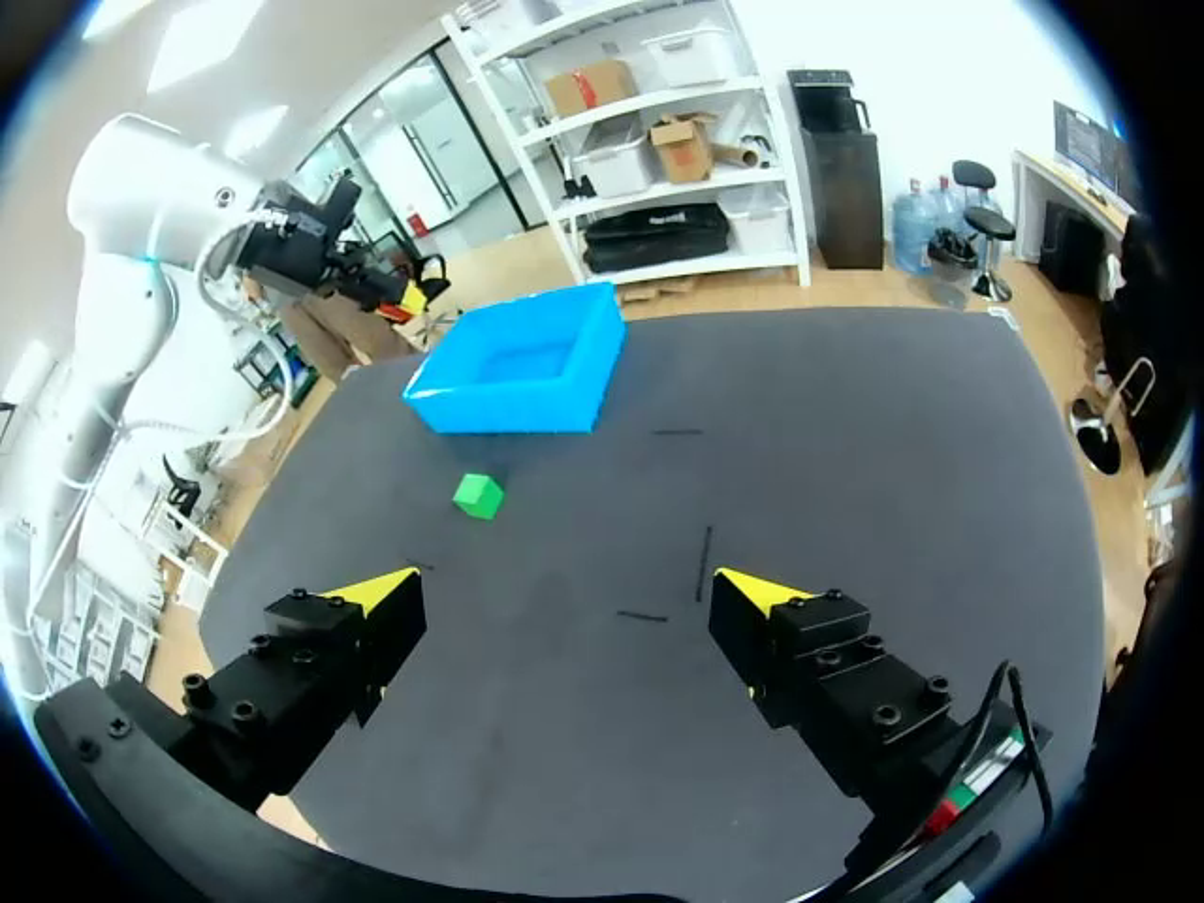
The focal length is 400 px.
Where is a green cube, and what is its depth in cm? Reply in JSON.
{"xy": [478, 495], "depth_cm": 34.8}
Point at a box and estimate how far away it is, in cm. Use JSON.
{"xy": [495, 403], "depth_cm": 38.5}
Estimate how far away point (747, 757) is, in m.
0.16
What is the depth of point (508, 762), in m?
0.21
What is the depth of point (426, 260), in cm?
214.9
